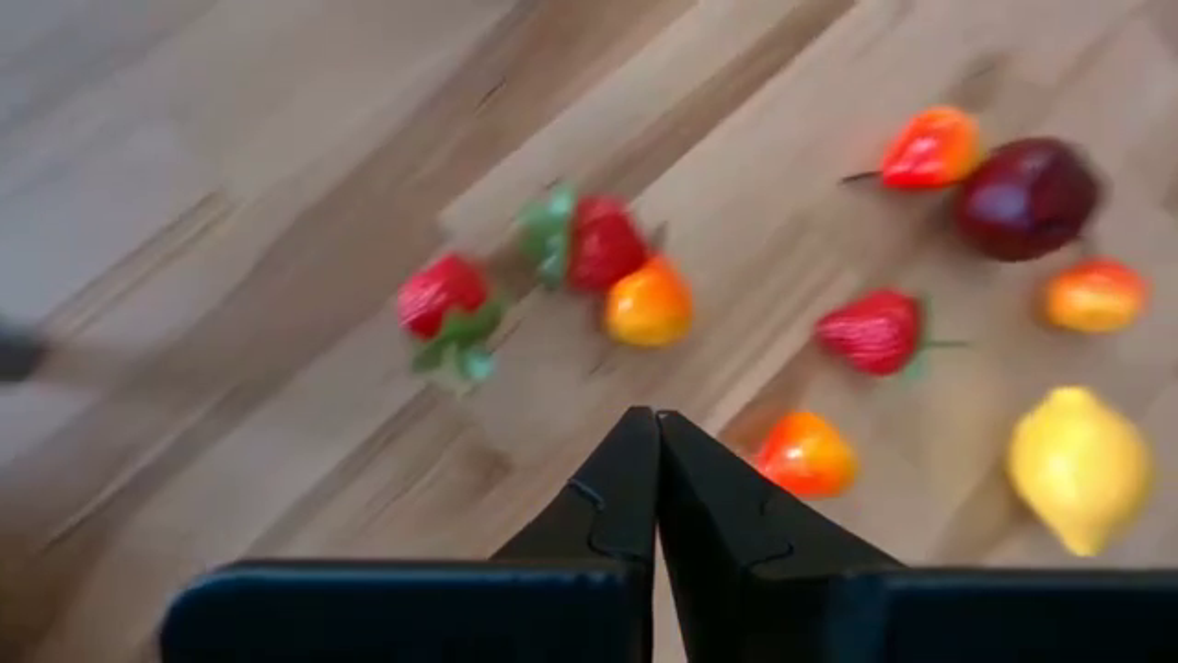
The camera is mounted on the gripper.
Were this image turned on its side clockwise, would the red strawberry @ [873, 330] be shown below or above the small orange fruit @ [1097, 293]?
Answer: above
Turning the photo upside down by spinning it 180 degrees, on which side would the small orange fruit @ [1097, 293] appear, left or right?
Answer: left
